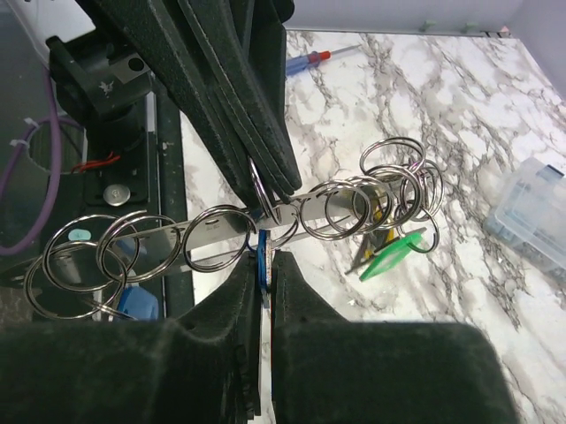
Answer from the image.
the surface at column 464, row 70 camera distance (mm)	643
the surface at column 176, row 121 to the surface at column 453, row 124 dist (mm)	437
camera proximity the surface at column 453, row 124 vs the surface at column 176, row 121	surface at column 176, row 121
the surface at column 332, row 55 distance from lens (mm)	598
Euclidean the surface at column 445, row 182–the surface at column 11, row 211 (mm)	555
closest to lens, the surface at column 445, row 182 or the surface at column 412, row 291	surface at column 412, row 291
